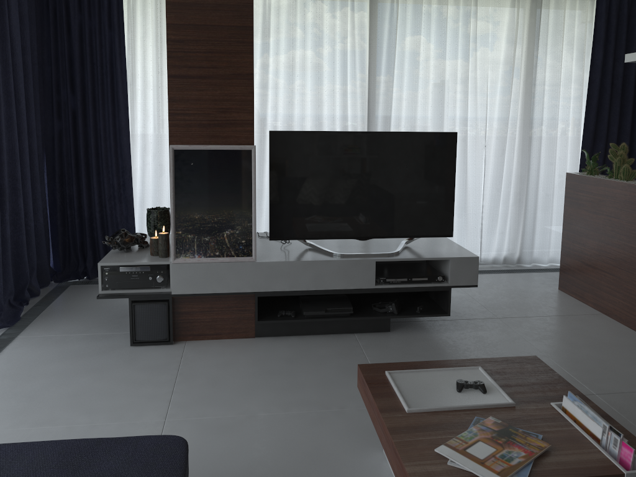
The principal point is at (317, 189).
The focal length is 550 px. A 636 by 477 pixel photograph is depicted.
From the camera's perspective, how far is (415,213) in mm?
3627

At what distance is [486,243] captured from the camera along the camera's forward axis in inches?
203

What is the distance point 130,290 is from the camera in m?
3.30

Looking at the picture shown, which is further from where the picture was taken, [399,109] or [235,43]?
[399,109]

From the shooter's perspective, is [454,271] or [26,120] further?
[26,120]

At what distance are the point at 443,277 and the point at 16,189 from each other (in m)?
2.97

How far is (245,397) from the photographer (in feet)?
8.86

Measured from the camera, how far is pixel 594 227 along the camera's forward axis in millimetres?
4028

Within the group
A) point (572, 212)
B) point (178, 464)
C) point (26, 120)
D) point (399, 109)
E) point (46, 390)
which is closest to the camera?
point (178, 464)

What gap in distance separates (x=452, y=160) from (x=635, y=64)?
2632 millimetres

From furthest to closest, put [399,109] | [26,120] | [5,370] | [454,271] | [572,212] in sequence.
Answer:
[399,109] > [572,212] > [26,120] > [454,271] > [5,370]

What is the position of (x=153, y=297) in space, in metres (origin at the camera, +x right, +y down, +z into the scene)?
(-0.98, 0.64, 3.26)

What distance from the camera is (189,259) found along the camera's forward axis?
327 cm

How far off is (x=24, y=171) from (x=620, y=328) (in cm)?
428

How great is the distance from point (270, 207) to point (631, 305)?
2481 millimetres

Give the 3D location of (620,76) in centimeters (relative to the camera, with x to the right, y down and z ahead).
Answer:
(277, -103, 503)

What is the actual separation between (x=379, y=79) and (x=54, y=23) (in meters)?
2.71

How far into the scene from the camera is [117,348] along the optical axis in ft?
10.7

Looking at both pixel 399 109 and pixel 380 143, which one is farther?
pixel 399 109

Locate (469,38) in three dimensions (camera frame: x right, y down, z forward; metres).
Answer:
(1.33, -1.33, 4.83)

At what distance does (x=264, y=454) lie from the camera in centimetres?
224

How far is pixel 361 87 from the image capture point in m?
4.84

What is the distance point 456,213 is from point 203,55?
2918 millimetres
